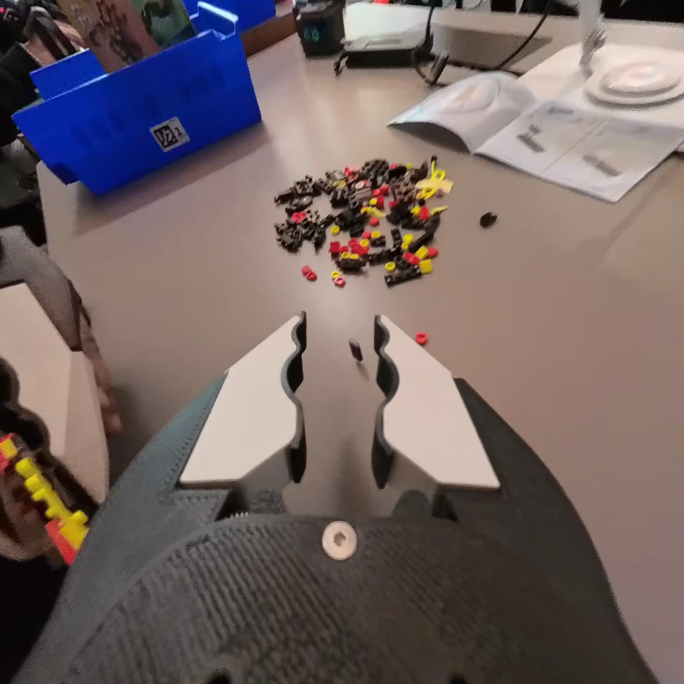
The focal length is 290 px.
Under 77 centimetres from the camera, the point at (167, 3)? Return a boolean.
True
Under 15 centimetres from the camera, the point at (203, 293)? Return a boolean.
False
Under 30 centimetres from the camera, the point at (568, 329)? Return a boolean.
True
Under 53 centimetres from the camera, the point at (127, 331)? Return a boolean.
True
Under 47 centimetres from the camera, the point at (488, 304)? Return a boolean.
True
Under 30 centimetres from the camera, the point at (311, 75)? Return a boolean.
False
